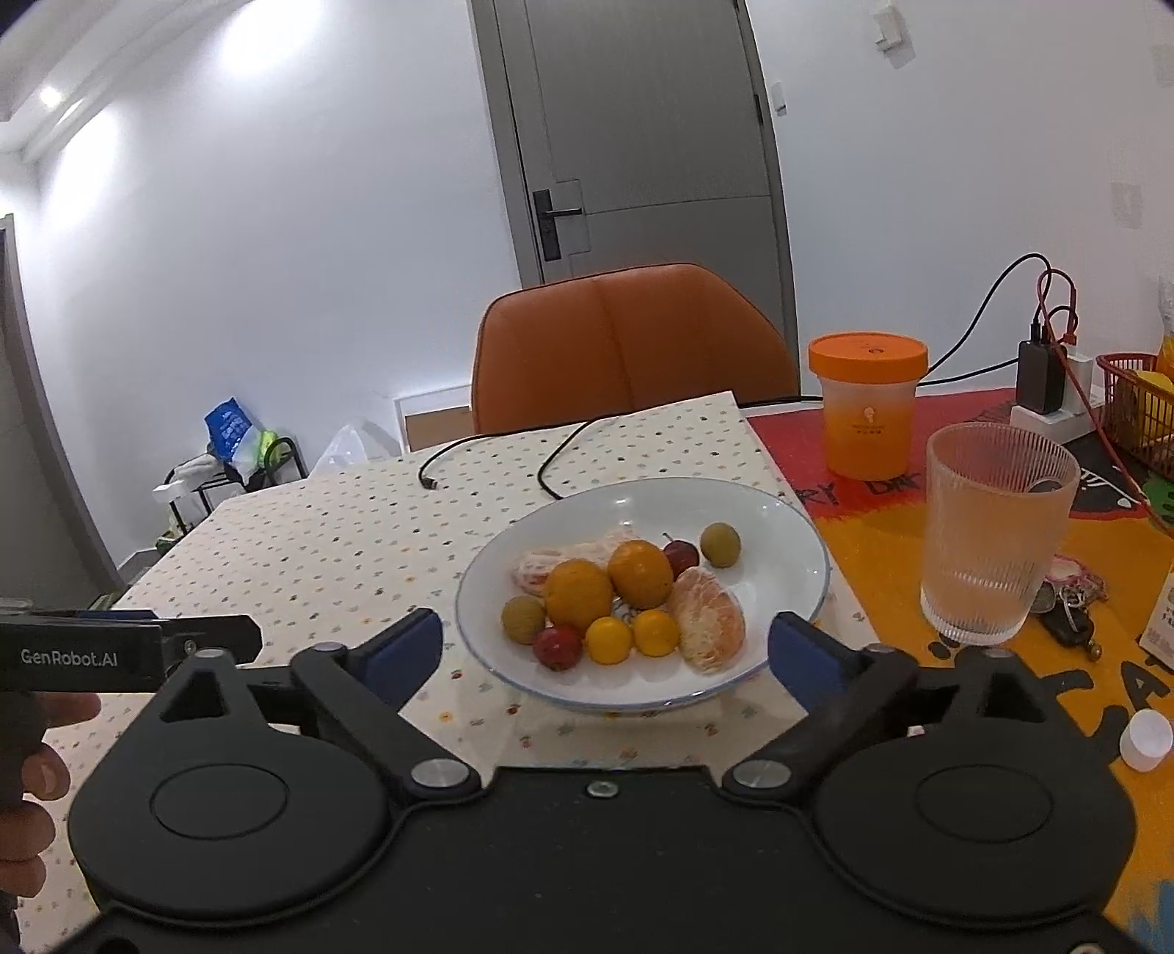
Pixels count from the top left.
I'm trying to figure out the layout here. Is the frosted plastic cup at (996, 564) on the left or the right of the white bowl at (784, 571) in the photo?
right
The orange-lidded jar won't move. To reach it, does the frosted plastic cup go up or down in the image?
up
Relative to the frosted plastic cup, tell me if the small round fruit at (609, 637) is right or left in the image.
left
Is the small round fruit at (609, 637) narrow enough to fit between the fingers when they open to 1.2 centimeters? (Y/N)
N
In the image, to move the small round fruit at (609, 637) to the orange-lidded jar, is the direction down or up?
up
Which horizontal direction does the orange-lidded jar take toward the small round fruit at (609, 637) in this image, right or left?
left
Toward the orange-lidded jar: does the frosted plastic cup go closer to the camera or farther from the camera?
farther
